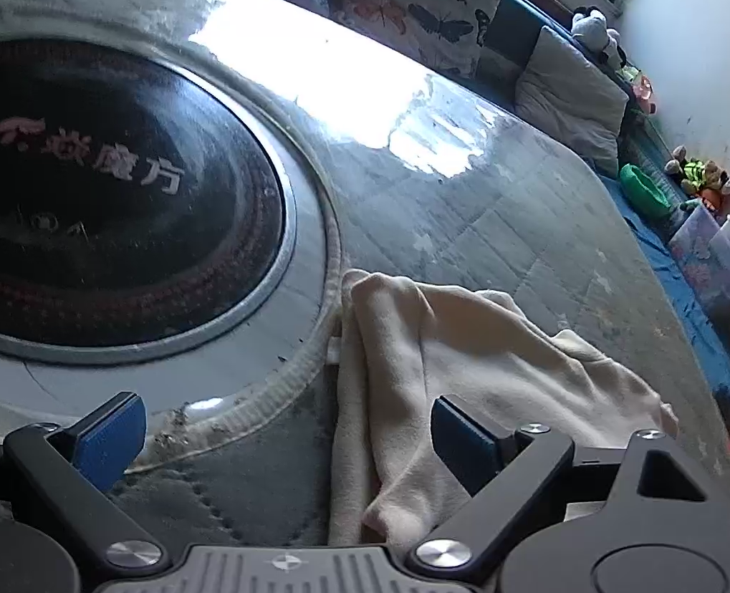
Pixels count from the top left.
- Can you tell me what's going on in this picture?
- An open gripper is poised over a grey quilted-looking table with a cream cloth beside a round black glass panel, while a pillow and stuffed toys sit in the background.
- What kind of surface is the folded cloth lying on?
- A grey quilted-looking table surface
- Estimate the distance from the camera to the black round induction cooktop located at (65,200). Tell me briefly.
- About 20.9cm.
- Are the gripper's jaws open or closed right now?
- Open
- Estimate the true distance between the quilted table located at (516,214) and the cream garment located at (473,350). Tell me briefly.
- About 22.5cm, straight-line.
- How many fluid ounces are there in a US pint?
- There are 16 US fluid ounces in a US pint.
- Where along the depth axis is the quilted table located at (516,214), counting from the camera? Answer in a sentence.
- The quilted table located at (516,214) sits about 44.9cm away.
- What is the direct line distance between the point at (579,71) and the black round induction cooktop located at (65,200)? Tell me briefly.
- Straight line: 224.6cm.
